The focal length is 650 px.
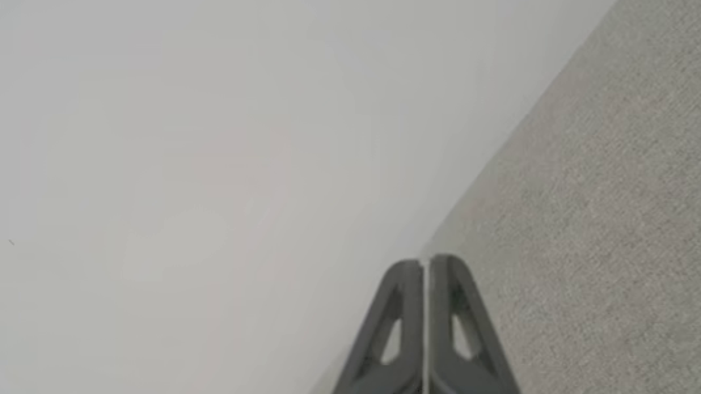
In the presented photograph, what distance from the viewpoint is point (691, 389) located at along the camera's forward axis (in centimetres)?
20.7

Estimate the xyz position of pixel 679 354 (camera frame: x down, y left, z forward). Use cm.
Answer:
(5.5, -11.3, 21.7)

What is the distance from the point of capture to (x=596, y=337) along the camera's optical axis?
0.842 feet

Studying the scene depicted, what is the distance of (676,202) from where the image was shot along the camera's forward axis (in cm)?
24.8

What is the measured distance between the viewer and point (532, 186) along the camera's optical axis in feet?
1.185

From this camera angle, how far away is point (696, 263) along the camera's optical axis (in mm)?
226

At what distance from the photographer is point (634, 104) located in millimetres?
305

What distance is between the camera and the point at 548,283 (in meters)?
0.302

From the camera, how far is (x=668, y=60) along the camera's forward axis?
29.4 centimetres

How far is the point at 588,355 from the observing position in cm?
25.5

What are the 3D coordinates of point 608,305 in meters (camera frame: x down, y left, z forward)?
(0.044, -0.105, 0.257)
